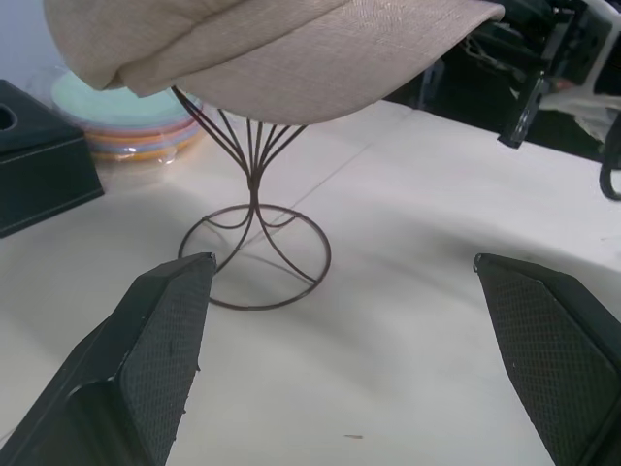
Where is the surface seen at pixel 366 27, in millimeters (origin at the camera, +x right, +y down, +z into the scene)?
(23, -86, 157)

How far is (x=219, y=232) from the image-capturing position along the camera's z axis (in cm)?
38.8

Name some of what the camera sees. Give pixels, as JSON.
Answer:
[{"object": "hat stand", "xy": [255, 227]}]

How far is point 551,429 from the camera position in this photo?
7.2 centimetres

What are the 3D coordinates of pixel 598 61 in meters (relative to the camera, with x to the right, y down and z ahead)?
(0.150, -0.090, 0.197)

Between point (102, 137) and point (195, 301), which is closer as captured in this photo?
point (195, 301)

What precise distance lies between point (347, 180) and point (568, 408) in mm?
429

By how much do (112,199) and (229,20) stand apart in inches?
12.84

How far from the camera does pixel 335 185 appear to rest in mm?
472

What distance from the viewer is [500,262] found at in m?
0.092

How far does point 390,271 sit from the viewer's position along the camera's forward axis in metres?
0.373

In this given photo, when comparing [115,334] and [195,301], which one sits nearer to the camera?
[115,334]

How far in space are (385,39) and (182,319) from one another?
139 mm

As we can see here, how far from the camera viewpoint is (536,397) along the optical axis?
7.6cm

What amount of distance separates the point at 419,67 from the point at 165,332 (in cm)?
14.4

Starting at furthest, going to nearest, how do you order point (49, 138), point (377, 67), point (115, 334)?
point (49, 138), point (377, 67), point (115, 334)

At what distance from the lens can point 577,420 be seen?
0.065 metres

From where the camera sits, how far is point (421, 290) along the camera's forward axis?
0.356 m
